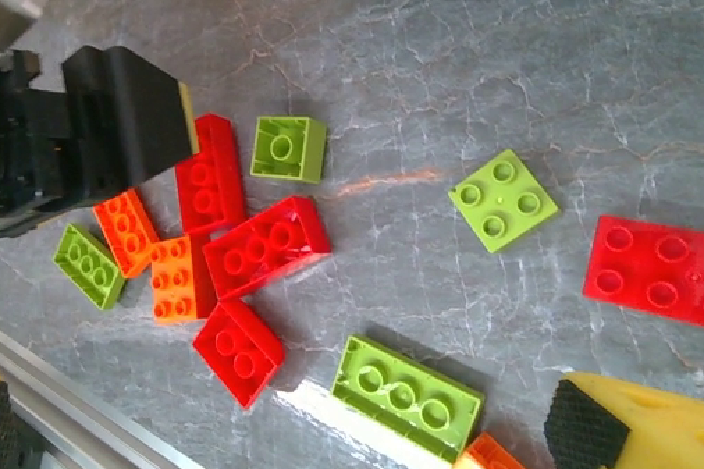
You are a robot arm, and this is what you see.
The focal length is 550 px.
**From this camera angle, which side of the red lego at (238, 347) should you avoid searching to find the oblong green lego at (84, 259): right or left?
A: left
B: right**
B: right

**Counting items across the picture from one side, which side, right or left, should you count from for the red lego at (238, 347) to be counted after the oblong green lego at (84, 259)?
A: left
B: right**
A: left

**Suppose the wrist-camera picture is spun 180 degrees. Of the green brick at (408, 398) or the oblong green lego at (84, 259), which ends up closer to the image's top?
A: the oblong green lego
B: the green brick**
B: the green brick

